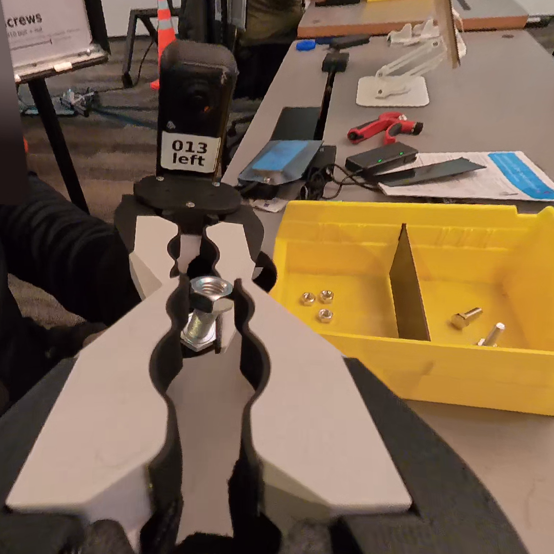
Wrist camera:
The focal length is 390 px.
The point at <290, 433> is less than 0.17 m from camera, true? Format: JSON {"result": true}
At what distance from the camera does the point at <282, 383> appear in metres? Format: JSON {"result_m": 0.09}
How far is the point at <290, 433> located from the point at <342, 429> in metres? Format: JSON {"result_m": 0.01}
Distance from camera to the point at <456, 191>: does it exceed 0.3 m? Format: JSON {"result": true}
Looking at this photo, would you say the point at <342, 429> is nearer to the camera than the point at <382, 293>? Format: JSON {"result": true}
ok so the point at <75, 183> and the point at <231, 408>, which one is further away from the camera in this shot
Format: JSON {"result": "point at <75, 183>"}
